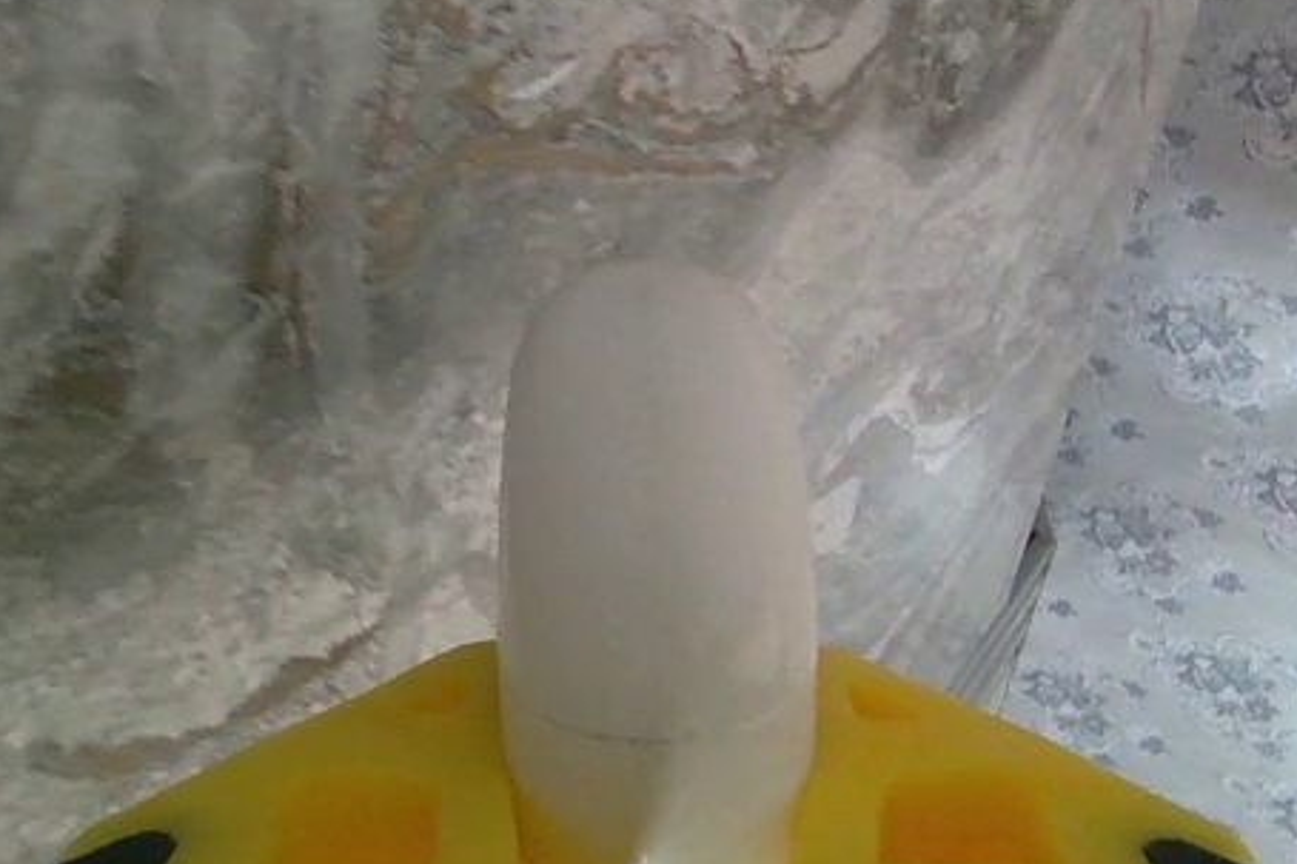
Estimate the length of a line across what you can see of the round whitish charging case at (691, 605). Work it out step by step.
Real span ~ 1.9 cm
Endpoints: (500, 605), (816, 605)
Apparent span = 816 - 500 = 316 px
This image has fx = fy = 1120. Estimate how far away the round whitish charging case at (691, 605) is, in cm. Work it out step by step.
Depth = focal length * real span / apparent span = 1120 * 1.9 / 316 = 6.7 cm
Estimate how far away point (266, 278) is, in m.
0.096
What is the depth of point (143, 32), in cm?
7.9
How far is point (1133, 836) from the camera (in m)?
0.061
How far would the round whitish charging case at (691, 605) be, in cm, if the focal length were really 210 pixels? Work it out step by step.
Depth = focal length * real span / apparent span = 210 * 1.9 / 316 = 1.3 cm
